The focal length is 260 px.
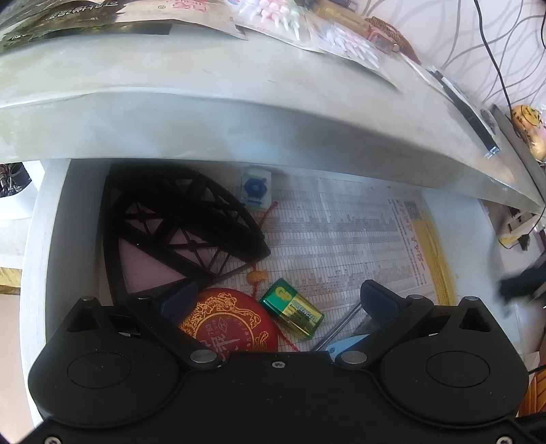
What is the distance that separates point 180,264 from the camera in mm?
170

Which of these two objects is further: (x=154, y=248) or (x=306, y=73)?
(x=154, y=248)

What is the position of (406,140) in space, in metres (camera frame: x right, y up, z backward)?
(0.061, 0.038, -0.106)

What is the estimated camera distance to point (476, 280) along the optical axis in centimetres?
25.7

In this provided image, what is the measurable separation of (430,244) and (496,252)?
0.326 feet

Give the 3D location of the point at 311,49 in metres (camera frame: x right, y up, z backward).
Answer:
(0.019, 0.095, -0.118)

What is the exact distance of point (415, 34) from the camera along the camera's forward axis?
0.362m

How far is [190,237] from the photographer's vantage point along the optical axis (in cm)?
18.3

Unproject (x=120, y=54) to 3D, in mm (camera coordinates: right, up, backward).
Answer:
(-59, 63, -67)

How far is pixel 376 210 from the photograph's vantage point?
11.42 inches

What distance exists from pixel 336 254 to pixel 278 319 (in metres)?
0.091

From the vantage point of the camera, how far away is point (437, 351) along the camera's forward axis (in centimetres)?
5.4

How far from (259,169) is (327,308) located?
137mm

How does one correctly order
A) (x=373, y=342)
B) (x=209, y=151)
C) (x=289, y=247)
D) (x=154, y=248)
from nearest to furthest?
(x=373, y=342), (x=209, y=151), (x=154, y=248), (x=289, y=247)

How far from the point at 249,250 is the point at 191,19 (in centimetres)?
15.9

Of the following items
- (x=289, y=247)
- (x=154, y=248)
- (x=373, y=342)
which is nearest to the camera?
(x=373, y=342)

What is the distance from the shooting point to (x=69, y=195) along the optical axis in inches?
3.92

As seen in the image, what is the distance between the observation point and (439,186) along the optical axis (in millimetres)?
153

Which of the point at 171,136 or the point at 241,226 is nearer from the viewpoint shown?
the point at 171,136

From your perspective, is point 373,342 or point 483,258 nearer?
point 373,342

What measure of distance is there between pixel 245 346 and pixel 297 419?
11.3 cm

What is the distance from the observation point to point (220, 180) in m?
0.215

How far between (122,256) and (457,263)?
1.255ft
